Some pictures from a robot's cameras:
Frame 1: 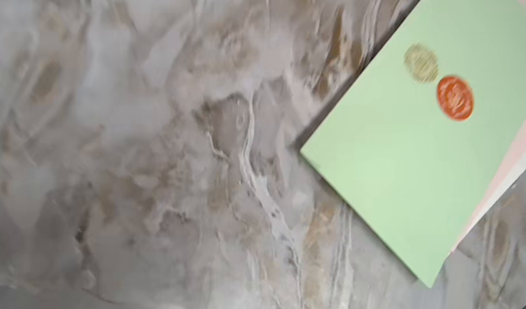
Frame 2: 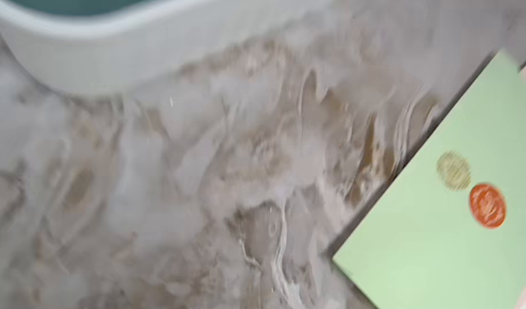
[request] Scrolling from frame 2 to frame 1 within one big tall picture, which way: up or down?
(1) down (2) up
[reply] (1) down
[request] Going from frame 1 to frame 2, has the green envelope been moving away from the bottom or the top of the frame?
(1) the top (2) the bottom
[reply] (1) the top
